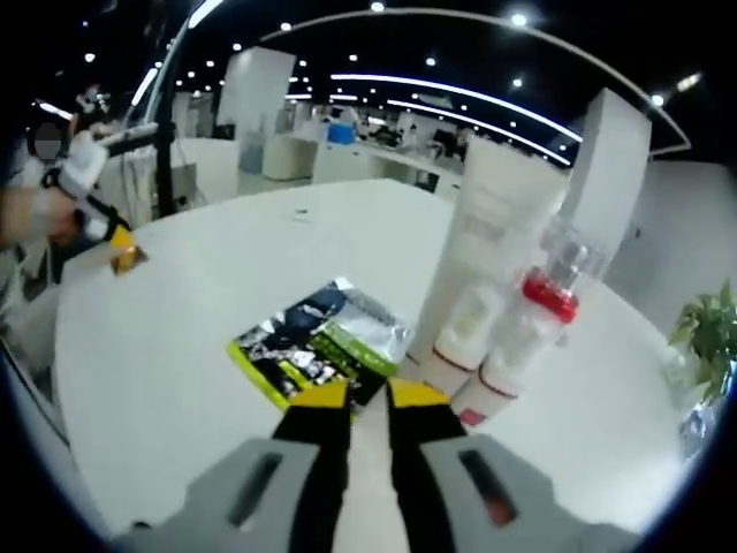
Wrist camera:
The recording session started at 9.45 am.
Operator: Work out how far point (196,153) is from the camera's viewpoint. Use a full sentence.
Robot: From the lens, point (196,153) is about 1.364 m away.
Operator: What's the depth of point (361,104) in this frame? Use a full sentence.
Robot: The distance from the camera to point (361,104) is 4.345 m.
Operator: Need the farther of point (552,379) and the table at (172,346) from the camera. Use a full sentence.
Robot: Of the two, point (552,379) and the table at (172,346), the farther is point (552,379).
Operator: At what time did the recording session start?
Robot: The recording session started at 9.45 am.
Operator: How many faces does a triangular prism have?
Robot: A triangular prism has five faces.
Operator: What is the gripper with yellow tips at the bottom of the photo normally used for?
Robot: It is normally used for grasping and picking up objects.
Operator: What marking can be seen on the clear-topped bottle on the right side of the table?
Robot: It has a bright red band around it.
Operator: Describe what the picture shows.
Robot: A gripper with yellow tips reaches over a white table holding a shiny packet and some pale tubes or bottles, with another gripper at the left and a large office-like room behind.
